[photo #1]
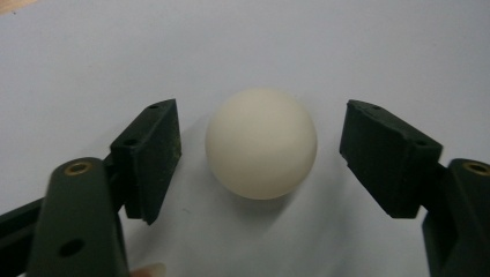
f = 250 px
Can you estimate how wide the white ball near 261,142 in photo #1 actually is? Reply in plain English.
Best guess: 38 millimetres.
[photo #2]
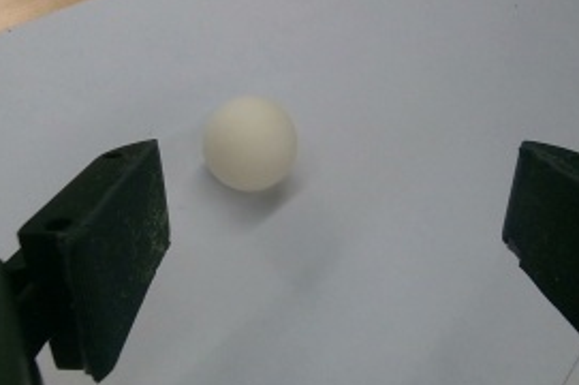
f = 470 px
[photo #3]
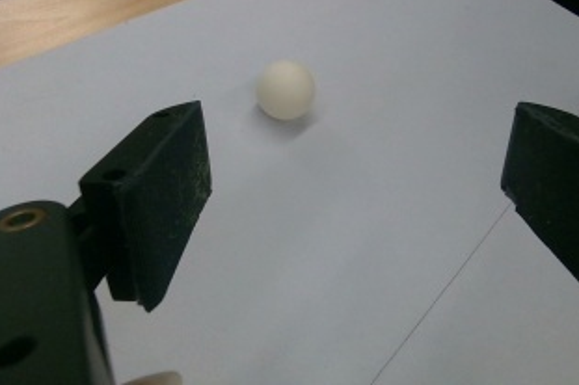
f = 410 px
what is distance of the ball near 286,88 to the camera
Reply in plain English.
It's 259 millimetres away.
